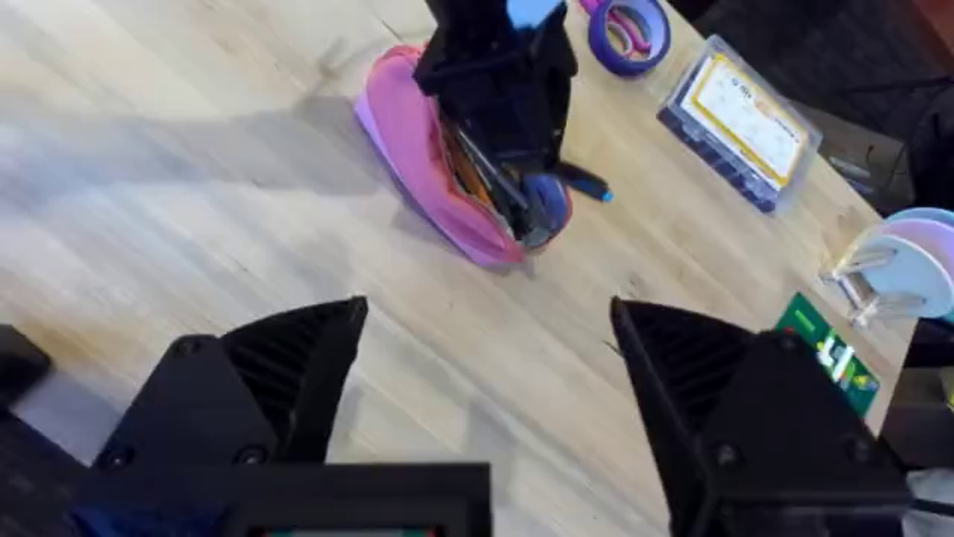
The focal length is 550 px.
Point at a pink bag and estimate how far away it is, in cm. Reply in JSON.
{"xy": [395, 111], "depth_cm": 47.7}
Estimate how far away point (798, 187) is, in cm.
65.7
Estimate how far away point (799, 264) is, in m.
0.680
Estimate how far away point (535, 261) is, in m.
0.554
